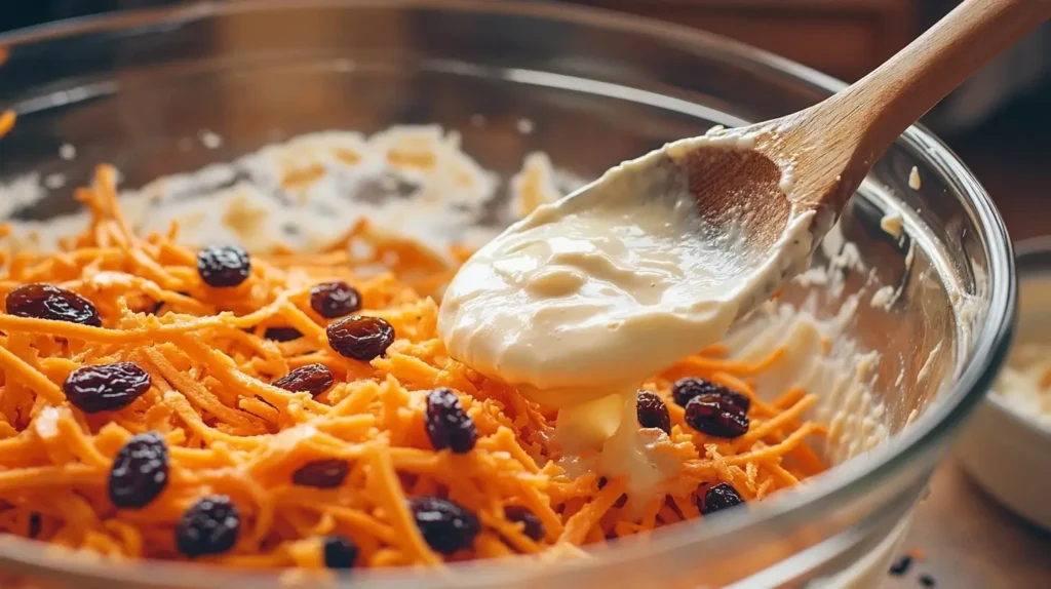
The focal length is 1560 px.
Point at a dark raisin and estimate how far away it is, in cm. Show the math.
Pixel: (51, 305)
Edge pixels: (7, 297), (101, 318)
Span in pixels = sqrt((101 - 7)^2 + (318 - 297)^2) = 96 px
Actual span ≈ 1.4 cm
Distance from the camera = focal length * actual span / span in pixels = 1560 * 1.4 / 96 = 22.8 cm
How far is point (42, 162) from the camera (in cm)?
27.5
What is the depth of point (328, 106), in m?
0.29
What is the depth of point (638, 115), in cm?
28.0
